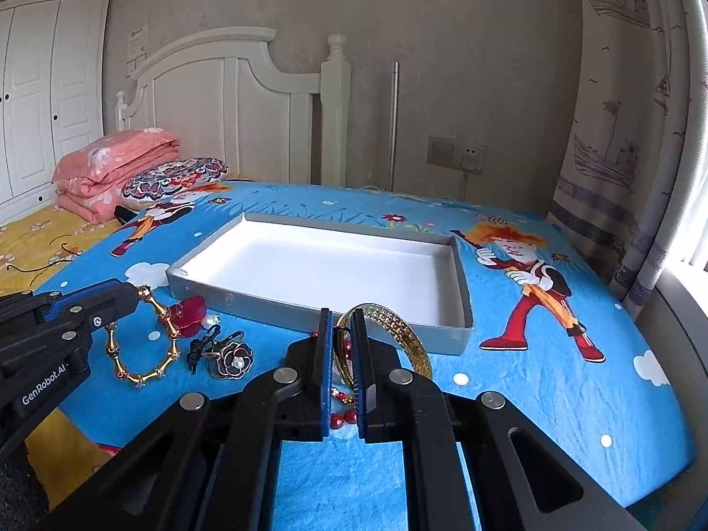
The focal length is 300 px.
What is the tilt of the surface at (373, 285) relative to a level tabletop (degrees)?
Approximately 1 degree.
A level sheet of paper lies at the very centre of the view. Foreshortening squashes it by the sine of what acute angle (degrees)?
Approximately 32 degrees.
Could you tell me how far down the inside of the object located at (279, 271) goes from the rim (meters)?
Approximately 0.028 meters.
